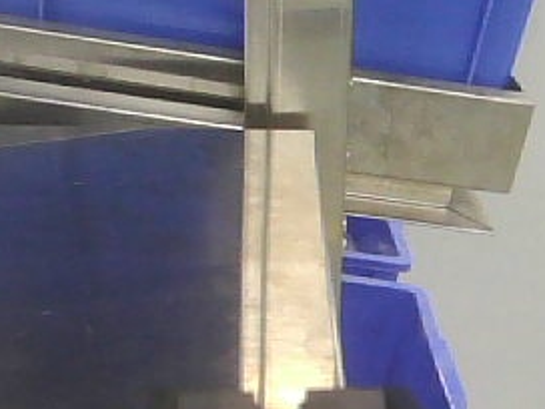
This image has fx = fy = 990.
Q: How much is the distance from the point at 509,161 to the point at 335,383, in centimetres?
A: 33.0
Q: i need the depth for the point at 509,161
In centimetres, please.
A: 65.3
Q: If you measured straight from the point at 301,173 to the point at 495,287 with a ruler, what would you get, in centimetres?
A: 135.0
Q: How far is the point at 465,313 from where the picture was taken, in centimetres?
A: 173.9
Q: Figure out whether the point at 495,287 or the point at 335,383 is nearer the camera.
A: point at 335,383
